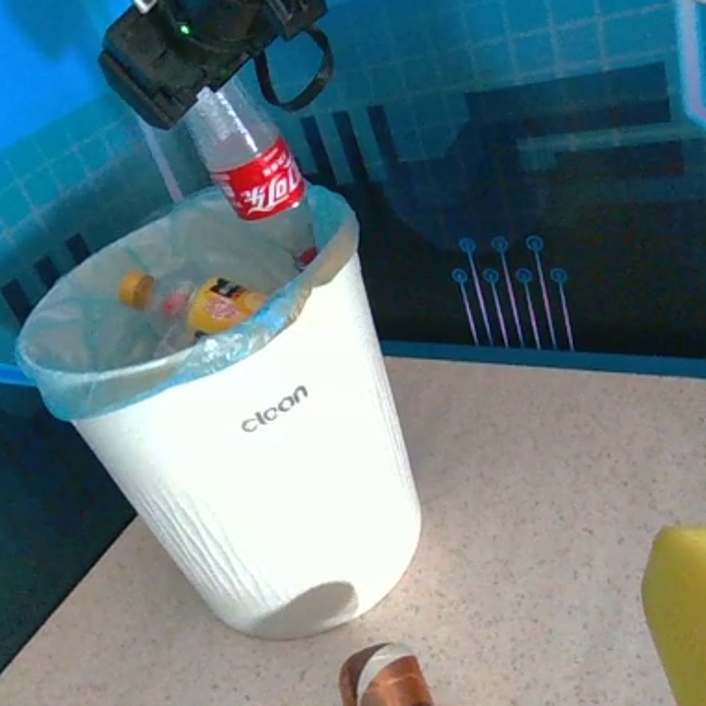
Operator: Which vertical direction in image space increases the gripper's clearance from the brown bottle?
Robot: Up
Operator: Where is the brown bottle relative to the bin located at [267, 469] in the image, left or right?
Robot: Right
Operator: To reach the bin located at [267, 469] in this image, which way should the brown bottle go vertically?
Robot: Up
Operator: Seen in this image, does the red label lie right or left of the gripper?
Robot: Left
Operator: To get to the bin located at [267, 469], what vertical direction in the photo does the red label need to move in?
Robot: Down
